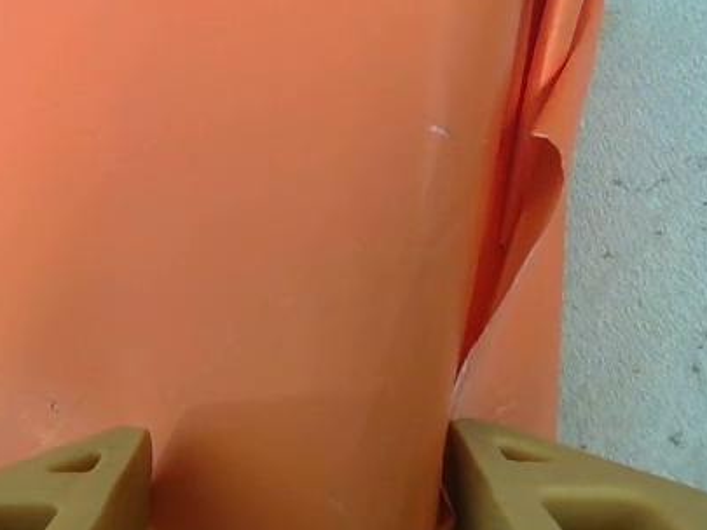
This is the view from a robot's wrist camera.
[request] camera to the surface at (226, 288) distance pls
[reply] 91 mm
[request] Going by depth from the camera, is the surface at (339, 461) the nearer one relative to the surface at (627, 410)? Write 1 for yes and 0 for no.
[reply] 1
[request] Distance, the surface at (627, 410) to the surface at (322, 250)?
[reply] 83 mm
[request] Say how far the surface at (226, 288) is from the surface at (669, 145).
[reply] 98 mm
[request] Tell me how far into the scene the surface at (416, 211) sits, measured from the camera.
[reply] 81 mm
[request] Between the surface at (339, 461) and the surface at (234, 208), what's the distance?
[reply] 35 mm
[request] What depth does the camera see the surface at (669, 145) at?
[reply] 140 mm
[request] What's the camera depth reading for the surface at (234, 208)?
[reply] 91 mm
